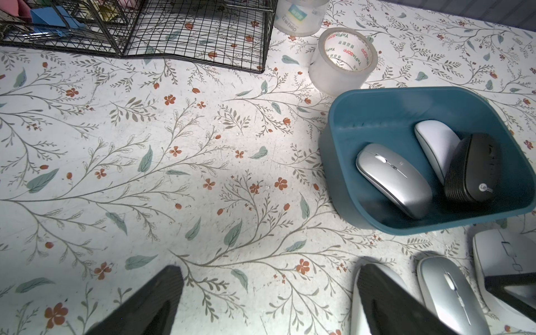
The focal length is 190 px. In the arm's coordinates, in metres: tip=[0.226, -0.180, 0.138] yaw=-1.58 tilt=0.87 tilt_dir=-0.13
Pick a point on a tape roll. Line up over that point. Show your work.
Tape roll: pixel (345, 57)
Where the gripper would land: (251, 260)
Gap right in the picture ~ 0.155 m
Gap up in the picture ~ 0.306 m
Picture right, in the arm's axes = (cos(yaw), sin(yaw)) = (cos(-1.58), sin(-1.58)) = (-0.009, -1.000)
Picture up, in the arm's axes = (-sin(yaw), cos(yaw)) = (1.000, -0.009)
Move = gap right * picture right + gap up * picture up = 0.155 * (-0.009, -1.000) + 0.306 * (1.000, -0.009) = (0.305, -0.158) m
Goal = tip + move = (0.226, -0.180) + (0.305, -0.158) = (0.531, -0.338) m
Distance to move = sqrt(0.305**2 + (-0.158)**2) = 0.343 m
Lined up before moving (within 0.02 m)? 0.343 >= 0.02, so no
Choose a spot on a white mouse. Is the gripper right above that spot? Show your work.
White mouse: pixel (438, 140)
Where the gripper would land: (251, 260)
Gap right in the picture ~ 0.270 m
Gap up in the picture ~ 0.150 m
Picture right, in the arm's axes = (cos(yaw), sin(yaw)) = (cos(-1.58), sin(-1.58)) = (-0.009, -1.000)
Picture up, in the arm's axes = (-sin(yaw), cos(yaw)) = (1.000, -0.009)
Move = gap right * picture right + gap up * picture up = 0.270 * (-0.009, -1.000) + 0.150 * (1.000, -0.009) = (0.148, -0.271) m
Goal = tip + move = (0.226, -0.180) + (0.148, -0.271) = (0.374, -0.451) m
Distance to move = sqrt(0.148**2 + (-0.271)**2) = 0.309 m
Lined up (within 0.02 m)? 0.309 >= 0.02, so no
